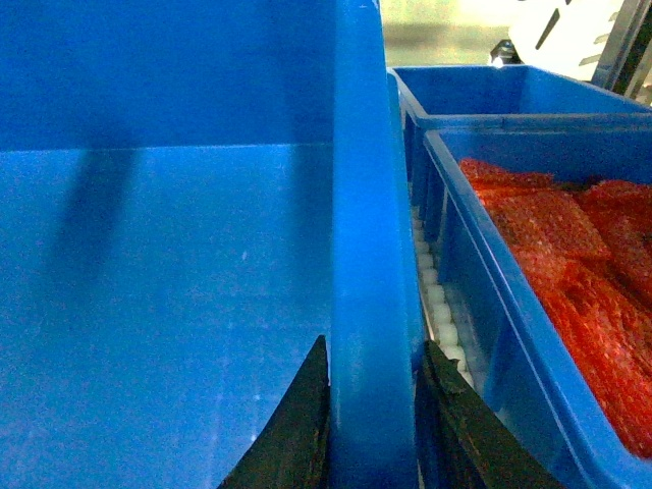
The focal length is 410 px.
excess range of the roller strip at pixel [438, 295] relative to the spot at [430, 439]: 14 in
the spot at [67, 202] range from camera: 12 in
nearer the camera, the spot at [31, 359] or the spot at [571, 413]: the spot at [571, 413]
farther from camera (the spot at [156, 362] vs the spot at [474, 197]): the spot at [474, 197]
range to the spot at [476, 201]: 16 in
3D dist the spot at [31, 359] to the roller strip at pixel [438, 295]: 14 in
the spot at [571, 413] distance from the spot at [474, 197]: 10 in
